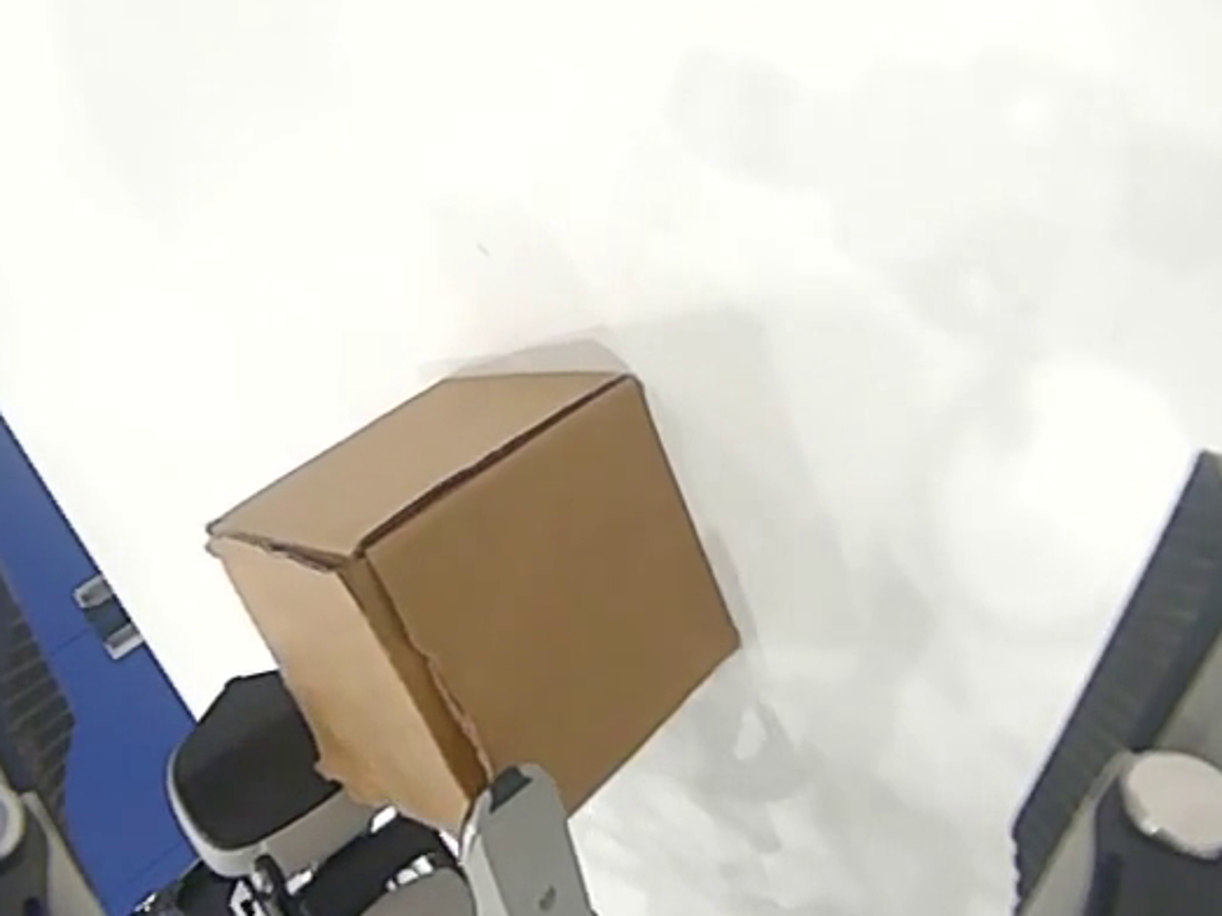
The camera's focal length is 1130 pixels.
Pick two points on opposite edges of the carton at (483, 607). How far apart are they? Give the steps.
Actual span ≈ 10.4 cm
Edge pixels: (300, 705), (684, 501)
Span in the image = √((684 - 300)² + (705 - 501)²) = 435 px
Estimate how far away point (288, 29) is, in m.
0.284
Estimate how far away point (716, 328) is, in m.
0.233
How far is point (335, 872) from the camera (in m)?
0.295
